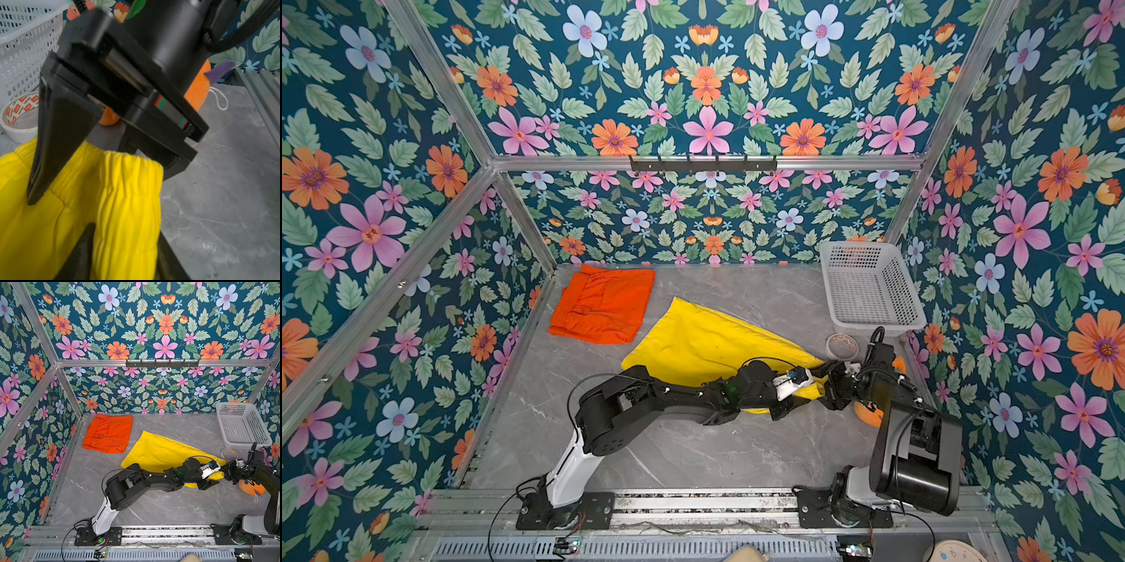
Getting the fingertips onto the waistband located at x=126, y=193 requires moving 0.2cm right, 3.7cm up and 0.8cm back.
